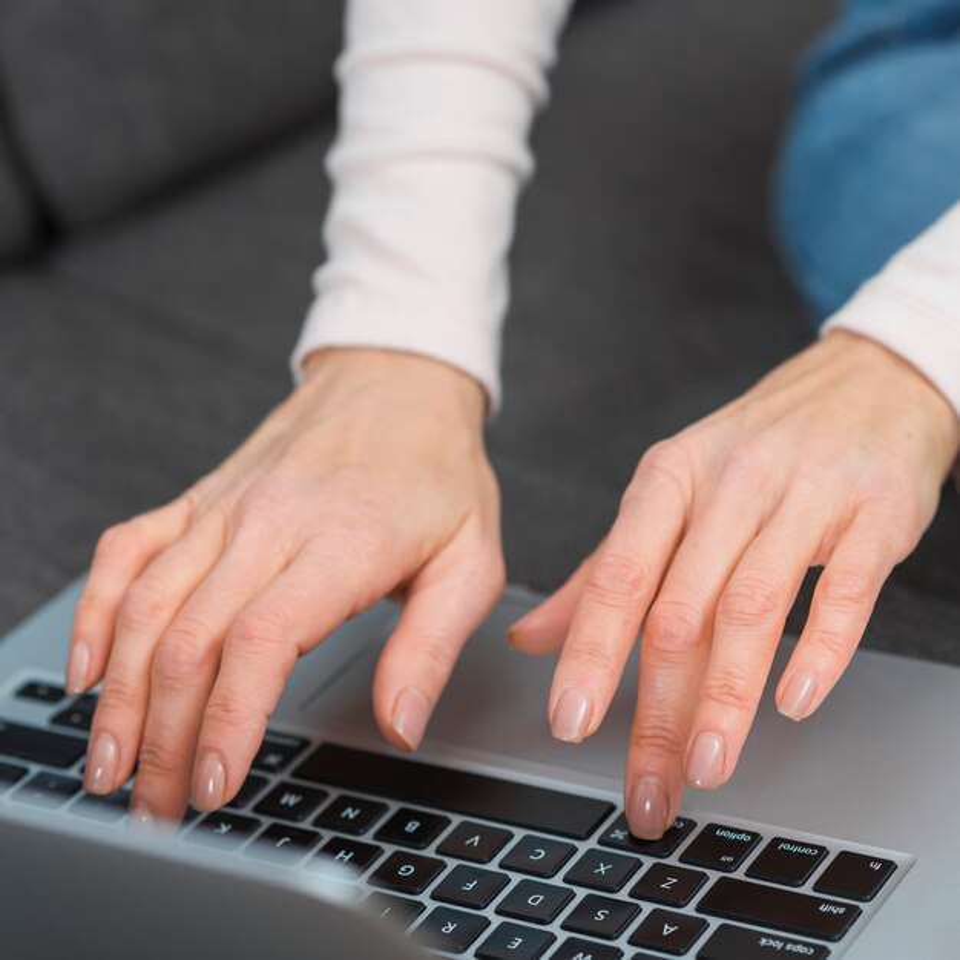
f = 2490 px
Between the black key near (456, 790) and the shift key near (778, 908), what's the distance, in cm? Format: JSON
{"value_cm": 10.9}
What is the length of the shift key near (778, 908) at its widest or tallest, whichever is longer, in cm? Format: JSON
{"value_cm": 3.9}
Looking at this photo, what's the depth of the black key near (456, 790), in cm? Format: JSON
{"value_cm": 70.6}
